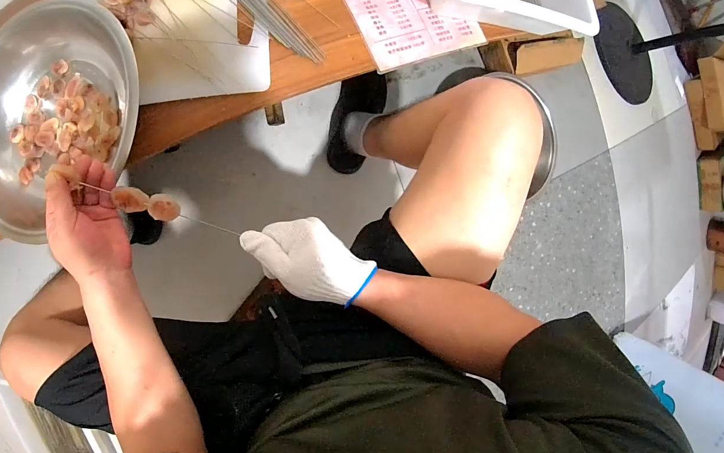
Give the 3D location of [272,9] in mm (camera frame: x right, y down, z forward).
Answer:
(-118, -312, 438)

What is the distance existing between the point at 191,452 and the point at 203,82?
45.5 centimetres

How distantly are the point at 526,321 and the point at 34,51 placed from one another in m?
0.719

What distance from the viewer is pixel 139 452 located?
249 mm

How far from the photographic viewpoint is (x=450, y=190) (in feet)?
1.274

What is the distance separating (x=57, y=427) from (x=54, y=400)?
69.1cm

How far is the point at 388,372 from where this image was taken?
0.344 metres

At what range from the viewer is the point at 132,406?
259mm

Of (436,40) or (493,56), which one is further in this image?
(493,56)

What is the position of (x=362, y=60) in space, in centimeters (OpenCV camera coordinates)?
(0.7, -23.9, 48.5)

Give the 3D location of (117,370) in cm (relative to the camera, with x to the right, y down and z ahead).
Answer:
(-22.5, 13.8, 26.2)

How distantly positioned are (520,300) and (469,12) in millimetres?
782

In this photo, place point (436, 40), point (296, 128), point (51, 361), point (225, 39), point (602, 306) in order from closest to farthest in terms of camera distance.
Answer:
point (51, 361) → point (225, 39) → point (436, 40) → point (296, 128) → point (602, 306)

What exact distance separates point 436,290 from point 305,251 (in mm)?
143

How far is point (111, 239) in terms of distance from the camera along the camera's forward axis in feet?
0.917

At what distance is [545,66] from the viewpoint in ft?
2.488

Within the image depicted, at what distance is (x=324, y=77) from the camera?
474 mm

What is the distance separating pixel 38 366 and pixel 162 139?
0.355m

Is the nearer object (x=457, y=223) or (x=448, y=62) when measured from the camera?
(x=457, y=223)

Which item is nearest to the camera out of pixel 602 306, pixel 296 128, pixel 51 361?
pixel 51 361

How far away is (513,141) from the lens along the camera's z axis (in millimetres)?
357

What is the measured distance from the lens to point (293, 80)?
18.24 inches
